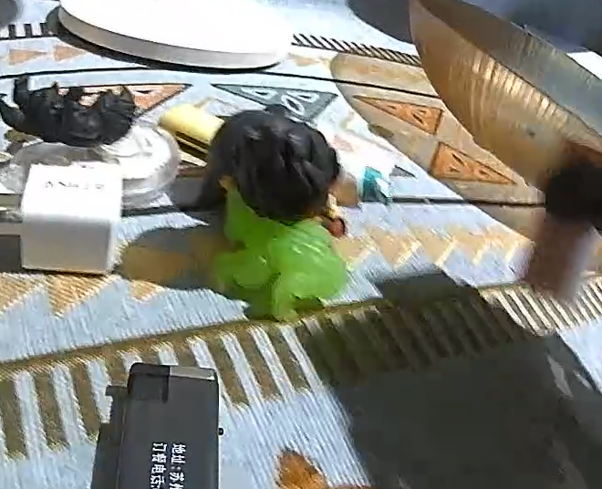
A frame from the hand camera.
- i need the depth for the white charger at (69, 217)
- The depth is 15.2 cm.
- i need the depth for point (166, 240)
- The depth is 19.4 cm.
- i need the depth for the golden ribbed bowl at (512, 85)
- The depth is 28.7 cm.
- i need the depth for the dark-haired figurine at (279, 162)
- The depth is 15.5 cm.
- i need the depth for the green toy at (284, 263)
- The depth is 17.7 cm.
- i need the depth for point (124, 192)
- The depth is 19.7 cm.
